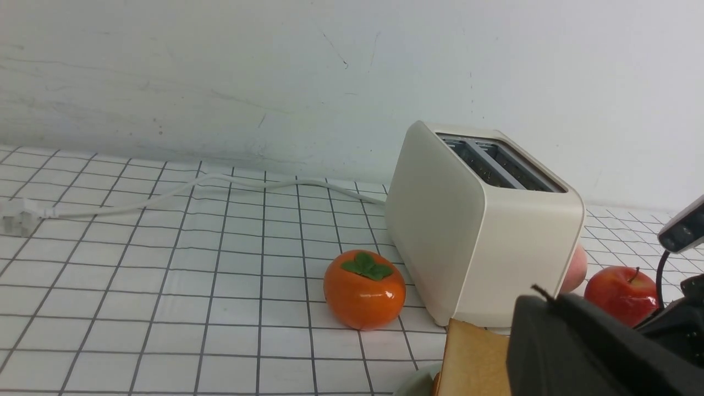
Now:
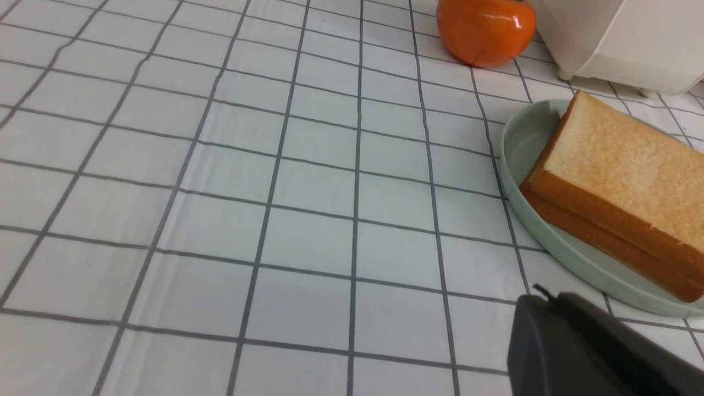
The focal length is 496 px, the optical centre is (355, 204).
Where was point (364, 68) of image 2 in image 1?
[262, 357]
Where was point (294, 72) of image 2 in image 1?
[196, 380]
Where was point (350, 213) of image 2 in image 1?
out of view
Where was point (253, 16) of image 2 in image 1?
[160, 322]
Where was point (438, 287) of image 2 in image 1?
out of view
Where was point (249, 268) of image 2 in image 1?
out of view
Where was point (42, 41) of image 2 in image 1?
out of view
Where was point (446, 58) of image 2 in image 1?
[337, 326]
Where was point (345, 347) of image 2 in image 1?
out of view
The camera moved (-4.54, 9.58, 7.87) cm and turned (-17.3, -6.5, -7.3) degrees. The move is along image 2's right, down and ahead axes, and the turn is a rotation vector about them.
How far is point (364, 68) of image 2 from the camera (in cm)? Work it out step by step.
Match in image 1: (262, 357)
Lens distortion: small
Corrected for the turn = (262, 357) rotated by (17.3, 6.5, 7.3) degrees = (314, 193)
Shift in y = 193 - 68 = 125 px
Pixels from centre = 193 - 204 = -11 px
Depth = (focal length · move down - pixels from centre · move ahead) / shift = (496 · 9.58 - (-11) · 7.87) / 125 = (4751.68 - (-86.57)) / 125 = 4838.25 / 125 = 38.7 cm
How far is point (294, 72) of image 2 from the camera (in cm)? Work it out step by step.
Match in image 1: (196, 380)
Lens distortion: small
Corrected for the turn = (196, 380) rotated by (17.3, 6.5, 7.3) degrees = (253, 205)
Shift in y = 205 - 72 = 133 px
Pixels from centre = 205 - 204 = 1 px
Depth = (focal length · move down - pixels from centre · move ahead) / shift = (496 · 9.58 - 1 · 7.87) / 133 = (4751.68 - 7.87) / 133 = 4743.81 / 133 = 35.7 cm
